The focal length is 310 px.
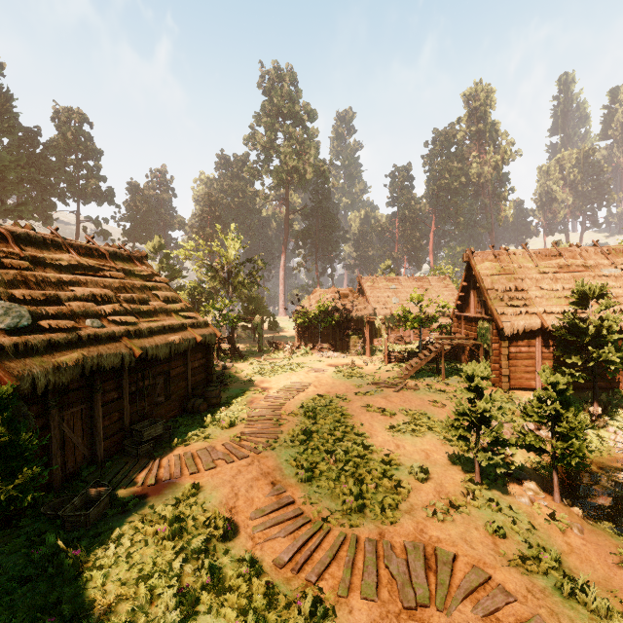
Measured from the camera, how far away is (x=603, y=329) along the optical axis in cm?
1283

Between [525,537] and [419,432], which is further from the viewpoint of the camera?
[419,432]

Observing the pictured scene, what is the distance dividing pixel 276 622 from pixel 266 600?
37cm

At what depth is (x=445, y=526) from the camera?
25.2 ft

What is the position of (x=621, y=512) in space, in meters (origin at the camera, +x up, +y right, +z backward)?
(-6.12, 9.43, -9.48)

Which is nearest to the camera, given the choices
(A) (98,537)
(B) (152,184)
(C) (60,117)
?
(A) (98,537)

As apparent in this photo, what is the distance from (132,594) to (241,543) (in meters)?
2.23

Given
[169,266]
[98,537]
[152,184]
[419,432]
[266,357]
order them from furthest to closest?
[152,184]
[169,266]
[266,357]
[419,432]
[98,537]

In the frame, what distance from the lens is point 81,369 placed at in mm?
8844

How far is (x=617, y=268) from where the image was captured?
59.0ft

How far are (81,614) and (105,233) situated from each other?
61293mm

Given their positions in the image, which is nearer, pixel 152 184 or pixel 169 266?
pixel 169 266

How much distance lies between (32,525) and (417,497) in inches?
374

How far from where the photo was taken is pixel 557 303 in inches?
663

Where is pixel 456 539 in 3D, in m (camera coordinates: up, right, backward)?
(-5.29, 3.35, -7.22)

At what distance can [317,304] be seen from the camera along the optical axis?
30906 millimetres

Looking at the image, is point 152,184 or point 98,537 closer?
point 98,537

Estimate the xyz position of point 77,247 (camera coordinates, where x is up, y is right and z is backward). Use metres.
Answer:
(2.66, -9.76, -12.98)

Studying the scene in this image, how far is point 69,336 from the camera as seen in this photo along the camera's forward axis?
8977mm

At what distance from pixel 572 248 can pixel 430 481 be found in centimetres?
1826

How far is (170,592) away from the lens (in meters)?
5.30

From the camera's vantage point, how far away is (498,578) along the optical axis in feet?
20.5

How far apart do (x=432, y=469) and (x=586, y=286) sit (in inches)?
430
